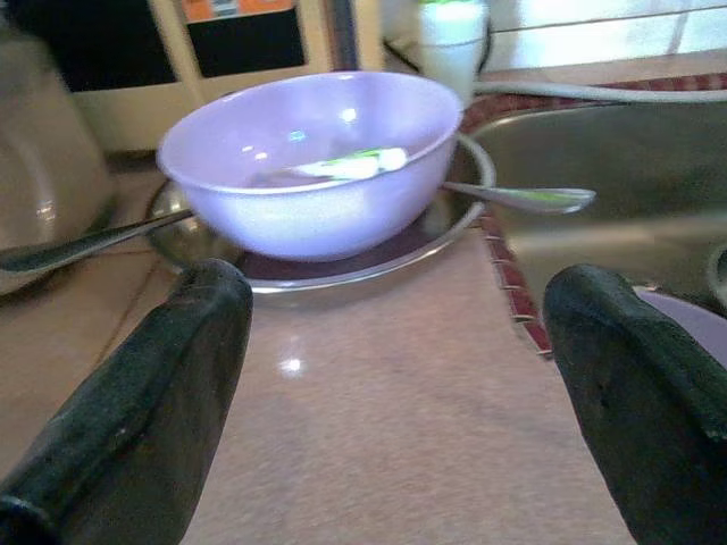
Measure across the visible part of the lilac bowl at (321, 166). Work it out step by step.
Real size ≈ 12.5 cm
Edges: (160, 166), (448, 166)
Apparent size = 448 - 160 = 288 px
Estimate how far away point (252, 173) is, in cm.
26.4
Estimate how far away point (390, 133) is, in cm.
26.8
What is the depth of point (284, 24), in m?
0.278
